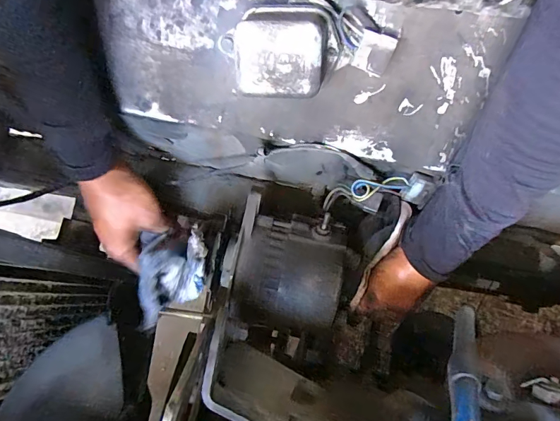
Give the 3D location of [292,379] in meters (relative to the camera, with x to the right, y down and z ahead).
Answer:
(0.011, 0.154, 0.362)

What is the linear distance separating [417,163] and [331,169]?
8.9 cm

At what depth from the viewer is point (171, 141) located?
0.434 meters

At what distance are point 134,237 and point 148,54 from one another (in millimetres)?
181

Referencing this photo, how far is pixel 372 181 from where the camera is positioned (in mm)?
389

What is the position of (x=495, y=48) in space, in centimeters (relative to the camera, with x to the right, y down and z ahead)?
(17.7, -13.3, 32.7)

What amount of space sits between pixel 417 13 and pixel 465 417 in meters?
0.293

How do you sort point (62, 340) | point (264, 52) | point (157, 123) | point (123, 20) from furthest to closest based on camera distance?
point (157, 123)
point (123, 20)
point (62, 340)
point (264, 52)

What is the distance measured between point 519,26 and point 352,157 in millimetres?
167

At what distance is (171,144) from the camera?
44.1 centimetres

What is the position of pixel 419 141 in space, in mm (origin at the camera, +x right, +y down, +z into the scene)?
(131, -65, 374)

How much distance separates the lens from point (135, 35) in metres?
0.363

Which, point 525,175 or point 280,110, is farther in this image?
point 280,110

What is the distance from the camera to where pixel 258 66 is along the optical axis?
0.938 ft

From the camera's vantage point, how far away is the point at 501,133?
0.283m

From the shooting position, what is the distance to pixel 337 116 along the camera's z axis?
0.371 m

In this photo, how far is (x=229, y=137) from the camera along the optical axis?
1.315 ft

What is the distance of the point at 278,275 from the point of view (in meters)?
0.389

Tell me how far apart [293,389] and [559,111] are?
11.73 inches

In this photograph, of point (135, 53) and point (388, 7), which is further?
point (135, 53)

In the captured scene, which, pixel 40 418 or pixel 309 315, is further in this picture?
pixel 309 315

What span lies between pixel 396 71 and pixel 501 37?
0.273 ft

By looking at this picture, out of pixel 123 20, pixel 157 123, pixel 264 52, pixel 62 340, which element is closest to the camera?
pixel 264 52
